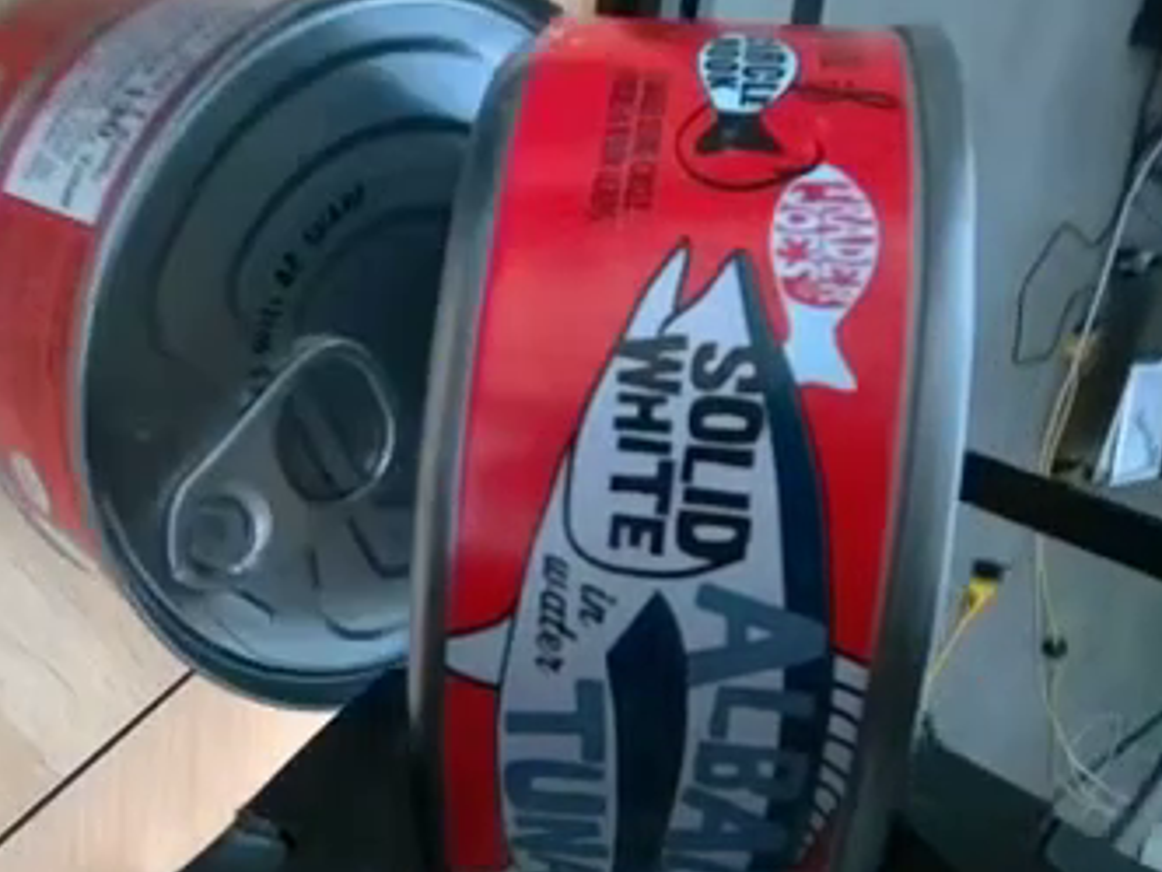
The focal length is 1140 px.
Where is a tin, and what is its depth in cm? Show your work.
Position in the image: (708, 316)
Endpoints: (433, 446), (955, 506)
Span in the image = √((955 − 433)² + (506 − 446)²) = 525 px
True span ≈ 3.4 cm
Distance = focal length × true span ÷ span in the image = 1140 × 3.4 ÷ 525 = 7.4 cm
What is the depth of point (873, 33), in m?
0.086
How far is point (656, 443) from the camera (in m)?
0.075
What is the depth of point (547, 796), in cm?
8.2
